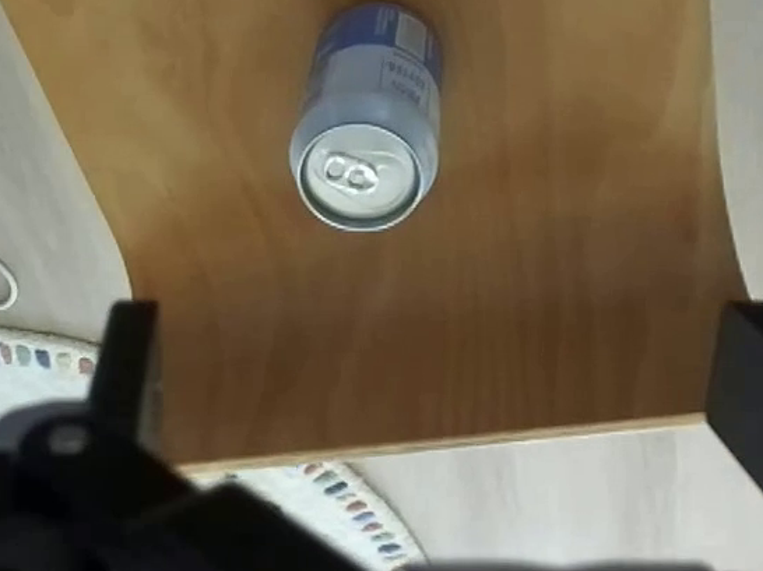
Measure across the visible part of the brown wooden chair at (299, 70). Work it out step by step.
Physical span ≈ 35.8 cm
Endpoints: (46, 92), (707, 35)
Span in the image = sqrt((707 - 46)^2 + (92 - 35)^2) = 663 px
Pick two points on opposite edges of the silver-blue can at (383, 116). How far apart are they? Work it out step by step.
Physical span ≈ 6.5 cm
Endpoints: (300, 115), (438, 118)
Span in the image = sqrt((438 - 300)^2 + (118 - 115)^2) = 138 px
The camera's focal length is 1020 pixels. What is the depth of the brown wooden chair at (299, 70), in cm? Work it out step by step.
Depth = focal length * physical span / span in the image = 1020 * 35.8 / 663 = 55.1 cm
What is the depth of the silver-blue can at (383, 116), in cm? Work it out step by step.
Depth = focal length * physical span / span in the image = 1020 * 6.5 / 138 = 48.0 cm
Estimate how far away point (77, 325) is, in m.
1.36
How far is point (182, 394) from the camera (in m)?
0.63
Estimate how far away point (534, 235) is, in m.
0.60
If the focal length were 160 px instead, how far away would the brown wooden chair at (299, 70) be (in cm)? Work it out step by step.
Depth = focal length * physical span / span in the image = 160 * 35.8 / 663 = 8.6 cm
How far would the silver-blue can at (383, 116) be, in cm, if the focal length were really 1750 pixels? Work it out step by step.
Depth = focal length * physical span / span in the image = 1750 * 6.5 / 138 = 82.4 cm
